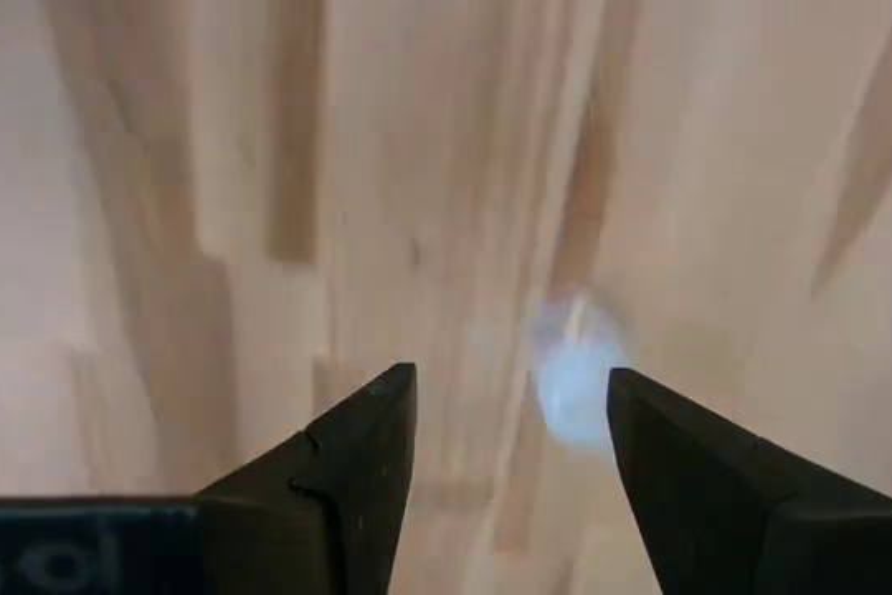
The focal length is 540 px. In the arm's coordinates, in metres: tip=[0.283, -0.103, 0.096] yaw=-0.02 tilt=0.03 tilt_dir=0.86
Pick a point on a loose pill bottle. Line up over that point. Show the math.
Loose pill bottle: pixel (575, 379)
Spot straight below the gripper: (494, 270)
Gap right in the image ≈ 0.034 m
Gap up in the image ≈ -0.047 m
Image right, in the arm's axes = (cos(yaw), sin(yaw)) = (cos(-0.02), sin(-0.02)) = (1.000, -0.020)
Image up, in the arm's axes = (-sin(yaw), cos(yaw)) = (0.020, 1.000)
Move = gap right · image right + gap up · image up = 0.034 · (1.000, -0.020) + (-0.047) · (0.020, 1.000) = (0.033, -0.048) m
New position = tip + move = (0.283, -0.103) + (0.033, -0.048) = (0.316, -0.151) m
Distance to move = √(0.033² + (-0.048)²) = 0.058 m
Lined up already (within 0.02 m)? 0.058 ≥ 0.02, so no
